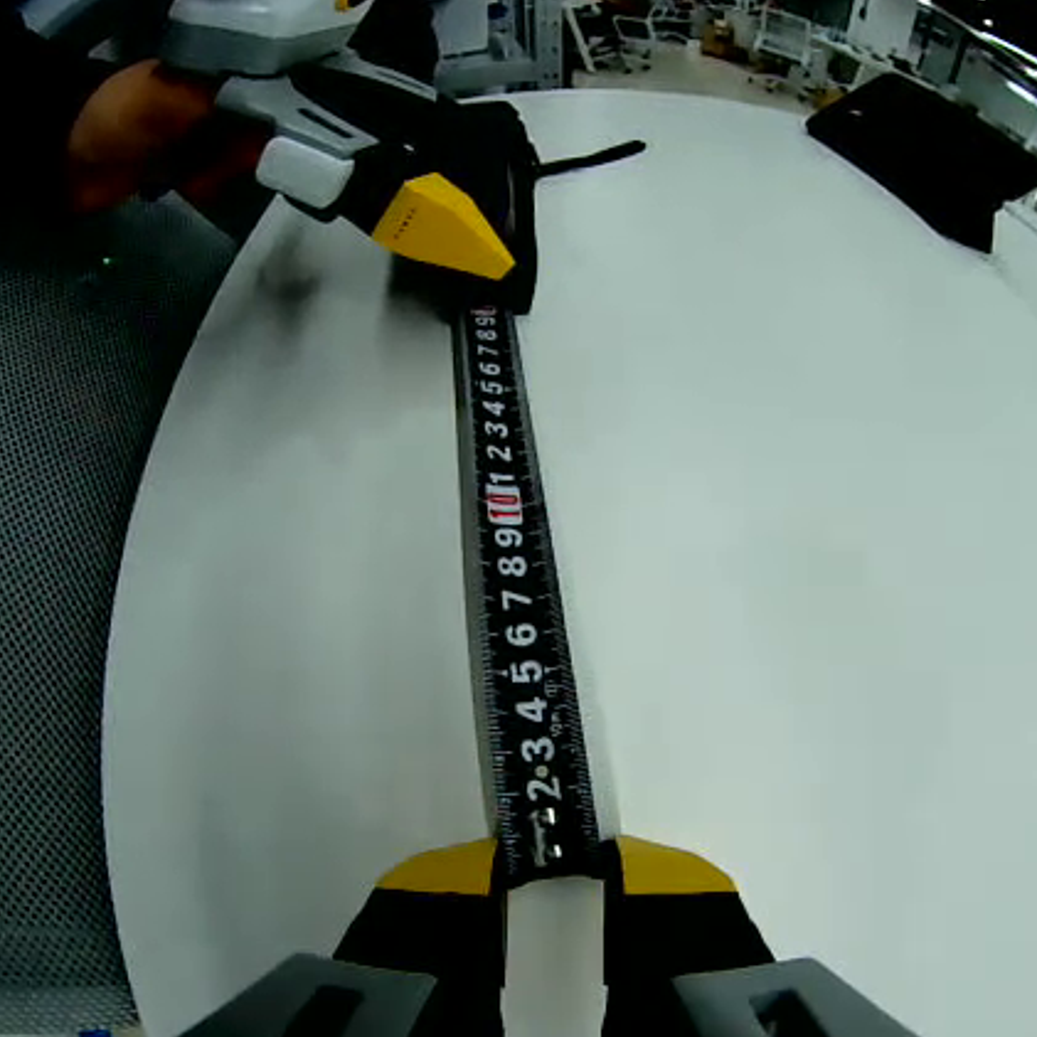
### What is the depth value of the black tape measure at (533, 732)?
11.7 cm

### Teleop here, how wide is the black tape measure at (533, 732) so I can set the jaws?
2.3 cm

